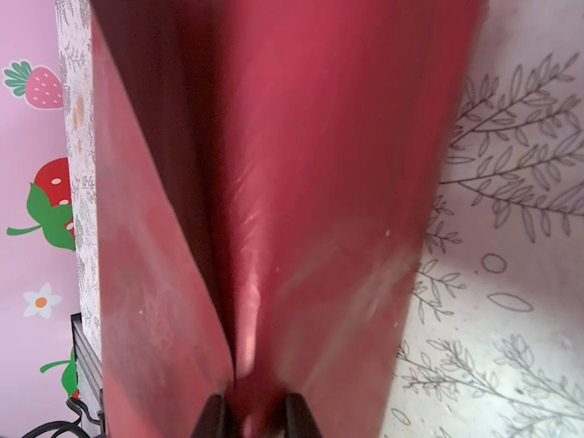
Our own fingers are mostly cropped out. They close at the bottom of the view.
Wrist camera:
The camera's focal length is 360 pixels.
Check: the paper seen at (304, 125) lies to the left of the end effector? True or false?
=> false
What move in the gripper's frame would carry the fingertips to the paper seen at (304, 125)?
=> 1.1 cm to the right; 7.0 cm up; 1.3 cm forward
